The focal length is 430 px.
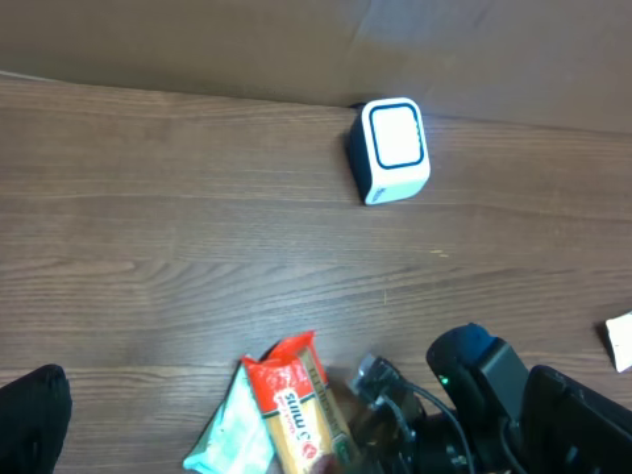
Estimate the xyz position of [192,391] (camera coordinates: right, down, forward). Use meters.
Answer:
(-0.140, 0.175, 0.474)

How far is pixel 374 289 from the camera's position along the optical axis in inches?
22.74

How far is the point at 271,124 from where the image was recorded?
0.626 metres

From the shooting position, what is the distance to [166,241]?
526 mm

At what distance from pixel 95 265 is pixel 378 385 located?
35.0 cm

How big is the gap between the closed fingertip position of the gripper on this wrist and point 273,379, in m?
0.398

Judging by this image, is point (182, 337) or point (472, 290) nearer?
point (182, 337)

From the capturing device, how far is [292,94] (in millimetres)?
641

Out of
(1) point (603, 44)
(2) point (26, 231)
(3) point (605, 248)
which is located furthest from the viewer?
(3) point (605, 248)

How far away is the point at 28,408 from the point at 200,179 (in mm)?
516

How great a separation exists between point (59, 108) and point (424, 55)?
0.497m

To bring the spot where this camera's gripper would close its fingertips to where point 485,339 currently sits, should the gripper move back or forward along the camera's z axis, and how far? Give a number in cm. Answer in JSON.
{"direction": "forward", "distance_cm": 27.0}

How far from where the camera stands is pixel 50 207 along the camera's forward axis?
50.3 cm

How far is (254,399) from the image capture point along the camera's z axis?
18.65 inches

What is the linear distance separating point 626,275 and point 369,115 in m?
0.492

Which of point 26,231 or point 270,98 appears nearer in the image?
point 26,231

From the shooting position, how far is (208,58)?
562 millimetres

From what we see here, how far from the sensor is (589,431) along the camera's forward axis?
76 millimetres

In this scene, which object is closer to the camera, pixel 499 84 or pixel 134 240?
pixel 134 240

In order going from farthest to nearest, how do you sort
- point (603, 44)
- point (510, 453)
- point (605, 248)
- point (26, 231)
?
1. point (605, 248)
2. point (603, 44)
3. point (26, 231)
4. point (510, 453)

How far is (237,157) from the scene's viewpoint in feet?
1.947

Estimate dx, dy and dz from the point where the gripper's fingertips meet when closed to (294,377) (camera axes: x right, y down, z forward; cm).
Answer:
(-1.8, 12.3, 38.3)

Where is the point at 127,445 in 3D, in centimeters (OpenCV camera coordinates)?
(-20.1, 22.2, 43.9)

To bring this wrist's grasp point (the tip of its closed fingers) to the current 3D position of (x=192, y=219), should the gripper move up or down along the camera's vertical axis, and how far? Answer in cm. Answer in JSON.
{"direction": "up", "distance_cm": 5.7}

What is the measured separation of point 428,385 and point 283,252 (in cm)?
25.0

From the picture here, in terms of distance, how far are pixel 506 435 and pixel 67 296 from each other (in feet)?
1.518

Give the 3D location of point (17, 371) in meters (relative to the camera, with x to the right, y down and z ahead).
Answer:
(-0.320, 0.145, 0.434)
